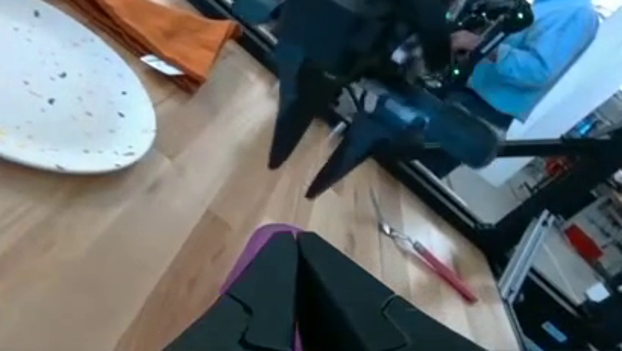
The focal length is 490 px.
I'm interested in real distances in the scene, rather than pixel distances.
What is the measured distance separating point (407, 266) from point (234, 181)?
22.9 centimetres

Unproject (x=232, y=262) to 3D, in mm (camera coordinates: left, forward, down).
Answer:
(55, 339, 60)

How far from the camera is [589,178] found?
727mm

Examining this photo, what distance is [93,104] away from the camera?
1.154 feet

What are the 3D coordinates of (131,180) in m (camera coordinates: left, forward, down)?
(0.123, 0.326, 0.003)

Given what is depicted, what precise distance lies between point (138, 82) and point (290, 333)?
384 millimetres

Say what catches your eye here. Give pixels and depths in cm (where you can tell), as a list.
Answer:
- person (543, 17)
- orange napkin (126, 17): 46.6 cm

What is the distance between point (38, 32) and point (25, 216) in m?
0.185

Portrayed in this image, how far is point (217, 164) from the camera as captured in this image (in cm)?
42.0

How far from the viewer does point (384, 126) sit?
0.301 m

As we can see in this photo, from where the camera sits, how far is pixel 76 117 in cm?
32.6

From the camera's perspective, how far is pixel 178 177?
366 millimetres

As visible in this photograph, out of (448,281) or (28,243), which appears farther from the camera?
(448,281)

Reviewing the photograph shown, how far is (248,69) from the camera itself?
2.132 ft

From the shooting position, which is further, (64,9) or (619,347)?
(619,347)

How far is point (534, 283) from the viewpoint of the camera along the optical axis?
784 millimetres

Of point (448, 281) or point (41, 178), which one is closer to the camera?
point (41, 178)

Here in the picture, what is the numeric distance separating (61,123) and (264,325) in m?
0.299
